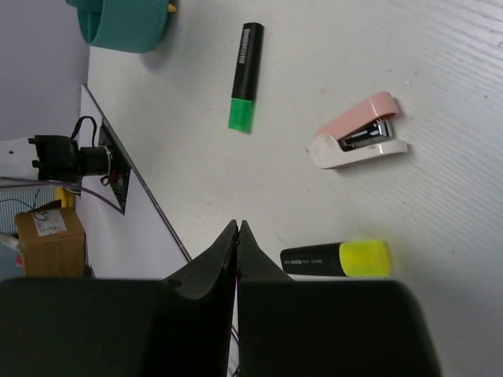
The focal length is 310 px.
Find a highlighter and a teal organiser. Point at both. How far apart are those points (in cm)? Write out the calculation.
Highlighter: at (252, 35), depth ≈ 29.8 cm
Teal organiser: at (121, 25), depth ≈ 39.1 cm
Gap across the image ≈ 18.0 cm
Depth gap = 39.1 - 29.8 = 9.3 cm
Distance = √(gap across the image² + depth gap²) = √(18.0² + 9.3²) = 20.3 cm
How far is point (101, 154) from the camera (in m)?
0.639
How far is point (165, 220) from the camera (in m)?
0.511
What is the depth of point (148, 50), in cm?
45.4
